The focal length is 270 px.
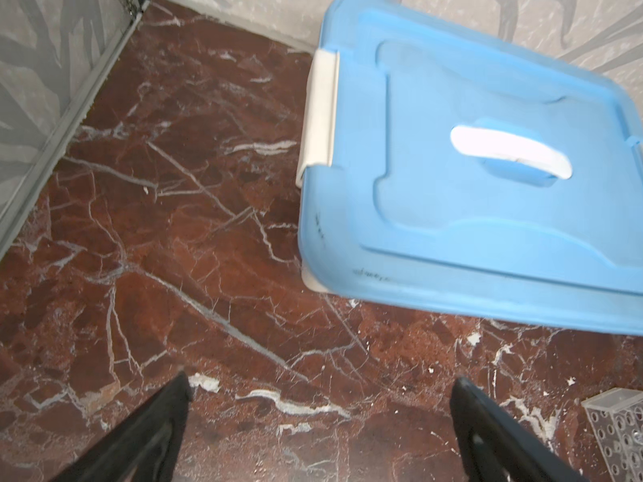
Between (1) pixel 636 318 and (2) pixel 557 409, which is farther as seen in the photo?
(2) pixel 557 409

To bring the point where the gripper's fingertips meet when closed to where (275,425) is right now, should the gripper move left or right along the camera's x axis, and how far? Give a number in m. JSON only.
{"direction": "left", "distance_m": 0.047}

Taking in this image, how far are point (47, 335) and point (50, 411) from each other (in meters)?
0.064

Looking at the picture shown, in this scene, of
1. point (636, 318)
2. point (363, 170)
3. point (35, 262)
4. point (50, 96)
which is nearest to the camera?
point (363, 170)

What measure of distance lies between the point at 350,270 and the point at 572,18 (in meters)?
0.513

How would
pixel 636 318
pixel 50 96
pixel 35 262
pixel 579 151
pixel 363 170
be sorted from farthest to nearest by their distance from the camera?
pixel 50 96, pixel 35 262, pixel 579 151, pixel 636 318, pixel 363 170

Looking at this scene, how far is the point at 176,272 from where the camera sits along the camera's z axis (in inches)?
11.93

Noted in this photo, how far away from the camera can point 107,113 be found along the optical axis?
0.335 meters

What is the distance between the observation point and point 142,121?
1.126 feet

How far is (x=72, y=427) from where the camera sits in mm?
245

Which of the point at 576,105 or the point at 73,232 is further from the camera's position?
the point at 73,232

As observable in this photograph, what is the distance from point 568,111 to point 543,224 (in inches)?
5.07

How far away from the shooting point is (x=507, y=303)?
0.178 meters

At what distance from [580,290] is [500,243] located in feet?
0.226

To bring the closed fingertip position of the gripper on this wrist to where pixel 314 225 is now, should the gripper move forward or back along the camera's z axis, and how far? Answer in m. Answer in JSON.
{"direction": "forward", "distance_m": 0.065}

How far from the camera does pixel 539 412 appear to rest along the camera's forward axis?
1.176ft

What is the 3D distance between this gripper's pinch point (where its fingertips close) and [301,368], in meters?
0.228

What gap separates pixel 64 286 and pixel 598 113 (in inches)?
21.98

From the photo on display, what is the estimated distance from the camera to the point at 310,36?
1.518 ft

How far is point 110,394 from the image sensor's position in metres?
0.259

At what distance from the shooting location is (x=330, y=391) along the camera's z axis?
30.6 centimetres

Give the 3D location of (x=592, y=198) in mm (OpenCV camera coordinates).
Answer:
(227, -34, 229)

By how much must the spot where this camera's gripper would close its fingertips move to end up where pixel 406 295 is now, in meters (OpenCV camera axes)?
(0.053, -0.020, 0.068)

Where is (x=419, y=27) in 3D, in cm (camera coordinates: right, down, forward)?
(8.5, -17.4, 23.6)

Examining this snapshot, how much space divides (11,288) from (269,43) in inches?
17.32

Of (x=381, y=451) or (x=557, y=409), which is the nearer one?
(x=381, y=451)

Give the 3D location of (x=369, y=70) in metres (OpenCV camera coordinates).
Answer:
(0.037, -0.123, 0.209)
